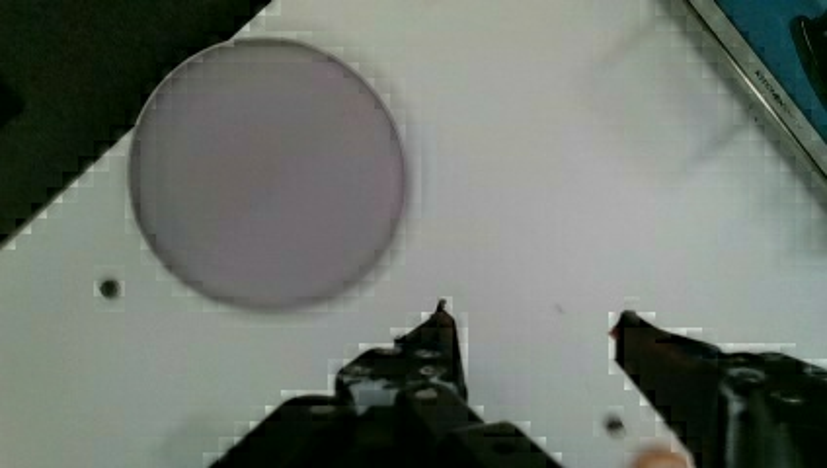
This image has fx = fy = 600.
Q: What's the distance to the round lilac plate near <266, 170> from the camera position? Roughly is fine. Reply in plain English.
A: Looking through the camera, the round lilac plate near <266, 170> is about 50 centimeters away.
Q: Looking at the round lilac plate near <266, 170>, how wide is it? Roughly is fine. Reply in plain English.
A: The span of the round lilac plate near <266, 170> from edge to edge is 23 centimeters.
